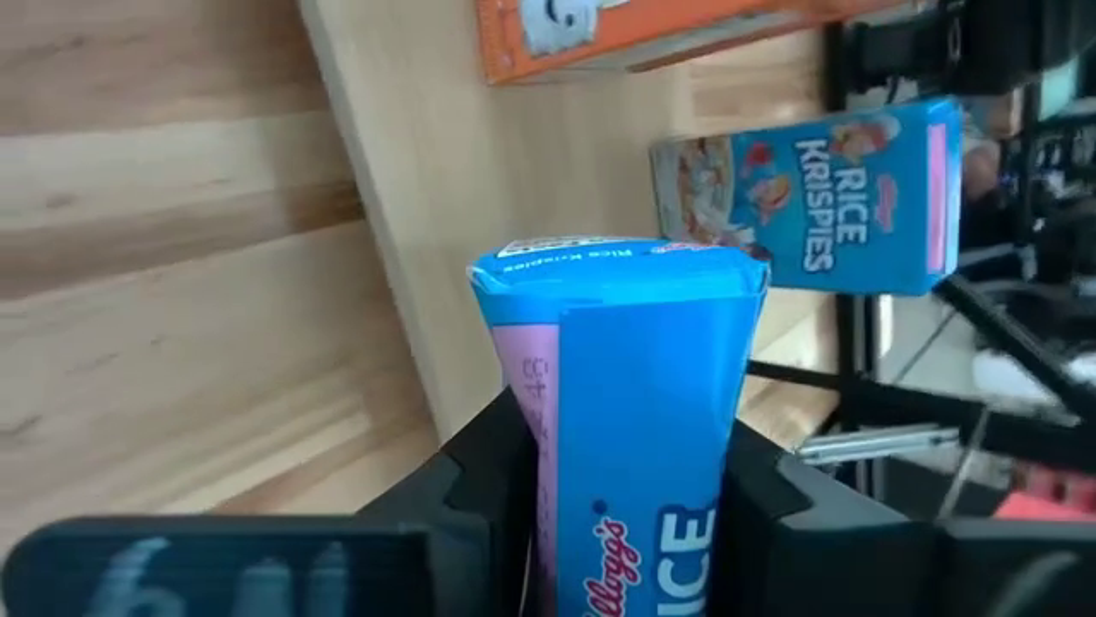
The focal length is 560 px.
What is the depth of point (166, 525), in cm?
3.4
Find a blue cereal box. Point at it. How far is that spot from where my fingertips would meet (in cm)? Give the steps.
Where the fingertips would meet: at (602, 410), depth ≈ 11.0 cm
Blue cereal box: at (827, 194), depth ≈ 22.7 cm
Forward = object depth − fingertip depth = 22.7 − 11.0 = 11.7 cm
Right of the fingertips ≈ 10.4 cm
Down from the fingertips ≈ -6.8 cm
Total distance = √(forward² + right² + down²) = √(11.7² + 10.4² + (-6.8)²) = 17.1 cm
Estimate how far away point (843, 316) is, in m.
0.632
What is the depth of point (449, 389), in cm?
21.7
